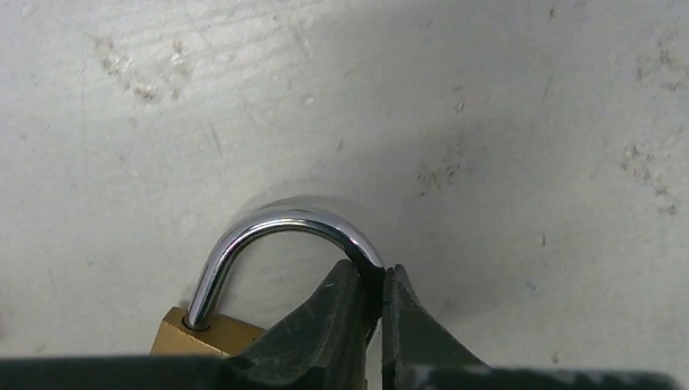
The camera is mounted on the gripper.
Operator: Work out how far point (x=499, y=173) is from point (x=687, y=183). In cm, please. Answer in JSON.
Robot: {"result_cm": 6.3}
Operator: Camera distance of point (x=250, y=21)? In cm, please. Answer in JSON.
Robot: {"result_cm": 13.7}
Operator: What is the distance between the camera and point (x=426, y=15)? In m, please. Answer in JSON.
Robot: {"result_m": 0.136}
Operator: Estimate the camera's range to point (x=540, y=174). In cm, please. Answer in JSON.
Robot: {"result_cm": 14.7}
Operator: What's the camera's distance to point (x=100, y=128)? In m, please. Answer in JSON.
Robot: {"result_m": 0.146}
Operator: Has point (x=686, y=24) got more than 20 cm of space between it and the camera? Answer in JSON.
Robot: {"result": false}
